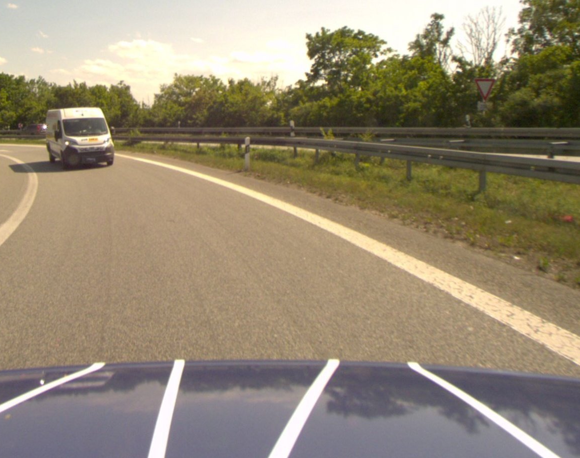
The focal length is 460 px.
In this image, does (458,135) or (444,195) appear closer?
(444,195)

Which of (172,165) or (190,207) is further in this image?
(172,165)

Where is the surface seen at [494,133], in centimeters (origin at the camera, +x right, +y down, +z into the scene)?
(804, -408, 2077)

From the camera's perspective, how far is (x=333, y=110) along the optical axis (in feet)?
102

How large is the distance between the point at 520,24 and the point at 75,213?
28532 mm

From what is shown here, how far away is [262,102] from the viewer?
3681 cm

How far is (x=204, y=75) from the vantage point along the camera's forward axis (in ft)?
177

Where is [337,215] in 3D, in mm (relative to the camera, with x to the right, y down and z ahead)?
(708, -260, 8136)

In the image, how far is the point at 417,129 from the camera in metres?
23.5

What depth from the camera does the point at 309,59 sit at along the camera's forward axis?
39.6m

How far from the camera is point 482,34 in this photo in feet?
94.0

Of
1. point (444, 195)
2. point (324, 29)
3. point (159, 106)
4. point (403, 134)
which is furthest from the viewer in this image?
point (159, 106)

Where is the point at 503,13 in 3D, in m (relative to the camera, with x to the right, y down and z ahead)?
(12.40, -12.94, 28.90)

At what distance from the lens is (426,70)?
30.0 metres

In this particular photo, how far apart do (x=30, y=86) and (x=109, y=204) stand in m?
70.8

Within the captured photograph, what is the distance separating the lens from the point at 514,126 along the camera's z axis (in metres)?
22.5

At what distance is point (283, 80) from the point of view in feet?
146

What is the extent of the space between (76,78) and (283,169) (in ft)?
189

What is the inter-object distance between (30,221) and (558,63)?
24900 mm

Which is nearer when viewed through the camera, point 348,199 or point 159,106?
point 348,199

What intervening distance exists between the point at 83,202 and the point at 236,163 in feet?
23.7

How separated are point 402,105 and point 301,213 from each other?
21211 mm

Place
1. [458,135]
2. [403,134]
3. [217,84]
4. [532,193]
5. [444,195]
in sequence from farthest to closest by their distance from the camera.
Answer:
[217,84] > [403,134] > [458,135] > [444,195] > [532,193]
